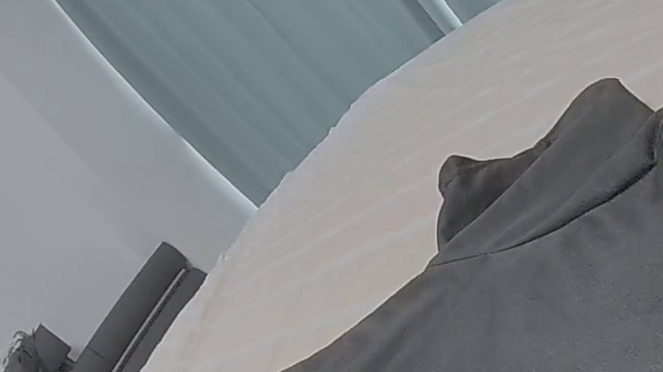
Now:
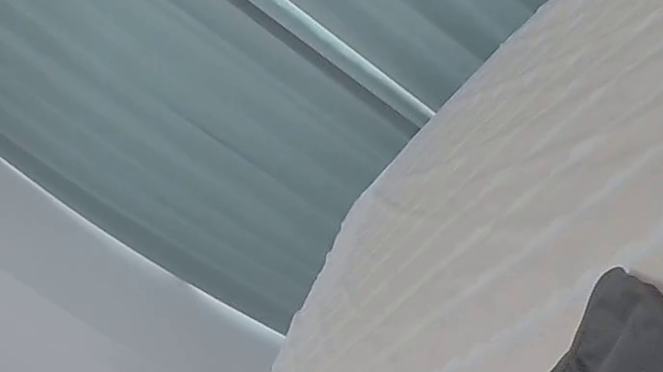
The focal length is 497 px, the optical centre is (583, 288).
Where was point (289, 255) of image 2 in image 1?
[288, 131]
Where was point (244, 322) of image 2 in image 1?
[226, 188]
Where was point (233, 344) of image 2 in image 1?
[211, 208]
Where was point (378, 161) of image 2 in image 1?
[398, 58]
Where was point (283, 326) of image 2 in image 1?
[265, 191]
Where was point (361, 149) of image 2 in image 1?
[384, 45]
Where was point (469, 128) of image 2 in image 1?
[498, 28]
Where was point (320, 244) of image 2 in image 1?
[321, 127]
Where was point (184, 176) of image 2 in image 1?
[207, 30]
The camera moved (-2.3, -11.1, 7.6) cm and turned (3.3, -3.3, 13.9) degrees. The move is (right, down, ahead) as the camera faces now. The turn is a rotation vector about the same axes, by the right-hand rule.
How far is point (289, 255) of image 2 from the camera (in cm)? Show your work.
Same point in image 1: (288, 131)
Lens distortion: too large to triangulate
Estimated depth ≈ 191.4 cm
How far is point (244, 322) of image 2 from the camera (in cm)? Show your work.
Same point in image 1: (226, 188)
Lens distortion: too large to triangulate
Estimated depth ≈ 221.1 cm
